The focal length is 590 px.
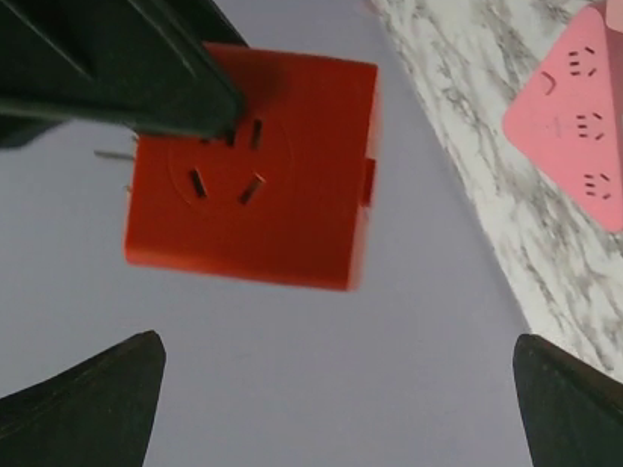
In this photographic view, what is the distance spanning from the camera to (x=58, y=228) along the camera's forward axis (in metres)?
0.738

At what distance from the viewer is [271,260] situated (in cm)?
14.8

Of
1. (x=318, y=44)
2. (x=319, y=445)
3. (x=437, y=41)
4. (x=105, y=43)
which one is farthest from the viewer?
(x=318, y=44)

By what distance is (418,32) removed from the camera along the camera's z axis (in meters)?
0.727

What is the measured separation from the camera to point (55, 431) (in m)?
0.100

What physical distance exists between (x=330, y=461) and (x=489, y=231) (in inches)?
12.62

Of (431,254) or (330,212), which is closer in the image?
(330,212)

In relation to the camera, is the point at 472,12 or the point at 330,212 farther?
the point at 472,12

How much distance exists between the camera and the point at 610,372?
1.681ft

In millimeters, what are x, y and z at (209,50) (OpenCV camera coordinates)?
(-25, -45, 153)

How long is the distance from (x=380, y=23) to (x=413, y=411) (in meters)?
0.543

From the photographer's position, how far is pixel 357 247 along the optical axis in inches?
5.93

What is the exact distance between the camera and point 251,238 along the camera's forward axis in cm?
14.9

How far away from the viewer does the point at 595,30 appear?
36.0cm

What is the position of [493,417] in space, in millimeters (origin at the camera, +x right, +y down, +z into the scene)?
(204, 206, 635)

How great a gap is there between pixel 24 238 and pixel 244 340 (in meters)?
0.292

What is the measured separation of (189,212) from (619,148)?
0.323 meters

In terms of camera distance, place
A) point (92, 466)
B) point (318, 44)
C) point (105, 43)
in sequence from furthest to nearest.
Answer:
1. point (318, 44)
2. point (105, 43)
3. point (92, 466)

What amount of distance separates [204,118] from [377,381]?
553 millimetres

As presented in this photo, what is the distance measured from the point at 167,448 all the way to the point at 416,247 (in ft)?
1.197

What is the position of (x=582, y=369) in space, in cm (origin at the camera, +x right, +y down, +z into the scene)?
(5.4, 2.7, 11.2)

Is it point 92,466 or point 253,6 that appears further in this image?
point 253,6

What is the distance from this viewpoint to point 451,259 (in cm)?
71.4
